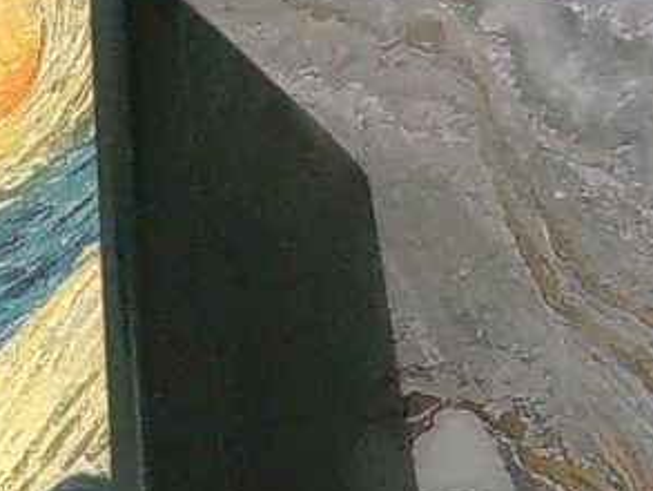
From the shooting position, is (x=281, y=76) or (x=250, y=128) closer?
(x=250, y=128)

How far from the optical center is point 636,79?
0.17 meters

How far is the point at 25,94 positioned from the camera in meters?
0.11

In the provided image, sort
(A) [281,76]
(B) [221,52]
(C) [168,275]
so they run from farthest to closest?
(A) [281,76], (B) [221,52], (C) [168,275]

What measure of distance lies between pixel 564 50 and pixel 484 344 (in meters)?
0.06

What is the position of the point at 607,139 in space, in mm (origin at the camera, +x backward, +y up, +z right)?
(-166, 19, 52)

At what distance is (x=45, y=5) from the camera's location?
116mm

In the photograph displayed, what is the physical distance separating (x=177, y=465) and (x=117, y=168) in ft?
0.11

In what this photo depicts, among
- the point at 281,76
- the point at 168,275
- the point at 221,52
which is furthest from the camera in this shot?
the point at 281,76

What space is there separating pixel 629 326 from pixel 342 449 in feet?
0.19

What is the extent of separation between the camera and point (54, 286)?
0.10 metres

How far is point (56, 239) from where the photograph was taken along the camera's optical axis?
0.10 metres

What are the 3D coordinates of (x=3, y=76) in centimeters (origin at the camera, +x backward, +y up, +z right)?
(-11.6, 2.2, -4.3)

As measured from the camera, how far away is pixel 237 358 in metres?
0.11

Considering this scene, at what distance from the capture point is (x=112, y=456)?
0.09 metres

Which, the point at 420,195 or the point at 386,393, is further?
the point at 420,195

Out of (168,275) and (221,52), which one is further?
(221,52)

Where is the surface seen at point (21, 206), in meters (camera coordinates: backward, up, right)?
(-0.106, 0.005, -0.037)

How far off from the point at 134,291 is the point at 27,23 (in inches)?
1.77

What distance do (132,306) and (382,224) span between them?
3.77 inches

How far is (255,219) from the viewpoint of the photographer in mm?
125

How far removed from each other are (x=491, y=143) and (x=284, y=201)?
5.7cm

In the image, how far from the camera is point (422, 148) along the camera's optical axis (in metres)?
0.18
